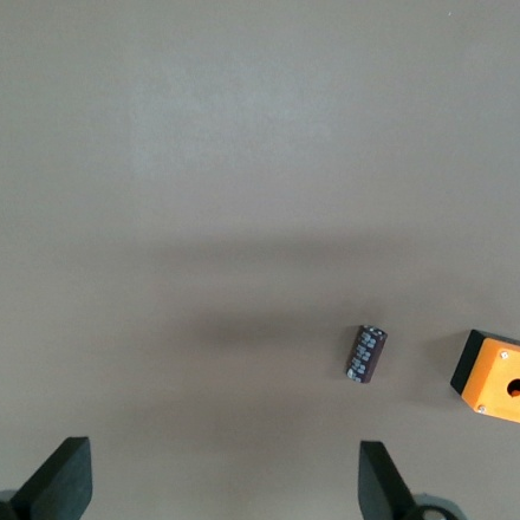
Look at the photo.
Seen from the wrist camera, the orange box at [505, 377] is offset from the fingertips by 27.9cm right.
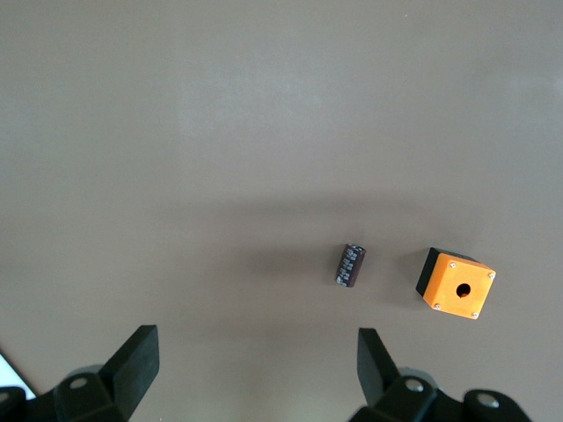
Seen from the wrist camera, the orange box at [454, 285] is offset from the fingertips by 25.7cm right.
